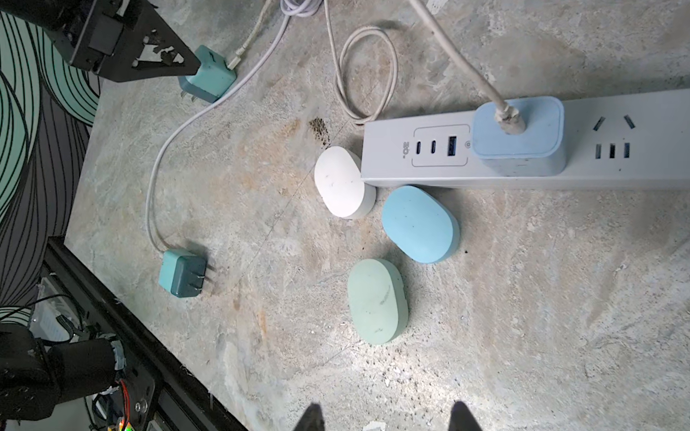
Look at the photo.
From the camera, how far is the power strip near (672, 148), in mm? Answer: About 157 millimeters
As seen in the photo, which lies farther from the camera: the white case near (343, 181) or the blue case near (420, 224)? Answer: The white case
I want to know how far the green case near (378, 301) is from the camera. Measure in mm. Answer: About 244 millimeters
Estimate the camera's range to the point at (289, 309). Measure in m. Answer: About 0.327 meters
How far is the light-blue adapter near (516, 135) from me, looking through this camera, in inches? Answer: About 6.3 inches
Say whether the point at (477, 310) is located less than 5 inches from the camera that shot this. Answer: No
